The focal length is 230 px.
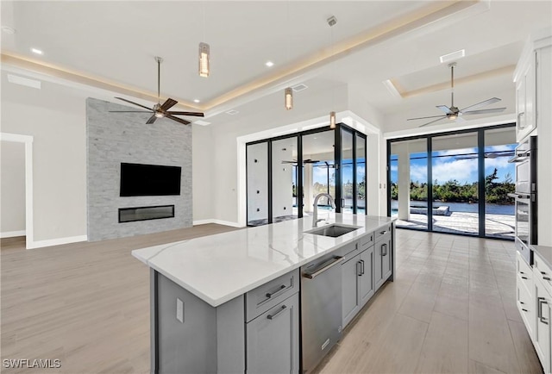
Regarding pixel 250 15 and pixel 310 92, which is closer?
pixel 250 15

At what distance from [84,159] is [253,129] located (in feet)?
13.7

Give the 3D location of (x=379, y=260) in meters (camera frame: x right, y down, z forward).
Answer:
(1.23, 0.87, 2.71)

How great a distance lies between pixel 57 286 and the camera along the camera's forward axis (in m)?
2.99

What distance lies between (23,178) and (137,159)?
385cm

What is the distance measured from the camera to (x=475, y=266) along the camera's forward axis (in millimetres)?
3586

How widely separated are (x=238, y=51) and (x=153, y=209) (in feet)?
16.0

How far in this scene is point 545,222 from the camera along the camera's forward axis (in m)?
1.77

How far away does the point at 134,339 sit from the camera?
78.3 inches

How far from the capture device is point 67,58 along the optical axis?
3953 millimetres

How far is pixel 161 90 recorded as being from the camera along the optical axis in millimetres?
5359

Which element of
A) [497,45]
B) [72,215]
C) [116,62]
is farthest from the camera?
[72,215]

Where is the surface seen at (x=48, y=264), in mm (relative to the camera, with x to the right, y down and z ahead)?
(-3792, 1303, 3816)

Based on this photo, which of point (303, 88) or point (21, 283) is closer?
point (21, 283)

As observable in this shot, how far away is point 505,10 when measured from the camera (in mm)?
2559

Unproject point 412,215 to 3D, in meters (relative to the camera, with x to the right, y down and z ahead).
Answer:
(4.05, 0.86, 6.77)

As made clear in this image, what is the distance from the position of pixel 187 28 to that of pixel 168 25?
247mm

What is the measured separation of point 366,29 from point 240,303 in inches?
149

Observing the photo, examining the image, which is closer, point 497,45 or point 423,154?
point 497,45

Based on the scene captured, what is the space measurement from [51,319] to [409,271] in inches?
173

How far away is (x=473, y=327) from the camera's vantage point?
6.87 ft

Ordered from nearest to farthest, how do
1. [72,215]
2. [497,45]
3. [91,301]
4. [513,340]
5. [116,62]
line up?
[513,340]
[91,301]
[497,45]
[116,62]
[72,215]

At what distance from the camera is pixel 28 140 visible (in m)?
4.81
